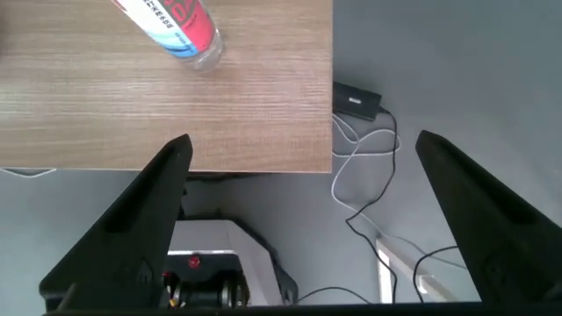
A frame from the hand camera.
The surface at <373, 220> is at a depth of 101.4 centimetres.
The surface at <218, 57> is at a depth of 31.8 centimetres.
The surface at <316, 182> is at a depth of 103.8 centimetres.
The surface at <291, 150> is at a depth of 31.5 centimetres.
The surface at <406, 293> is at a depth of 98.6 centimetres.
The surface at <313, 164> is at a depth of 31.3 centimetres.
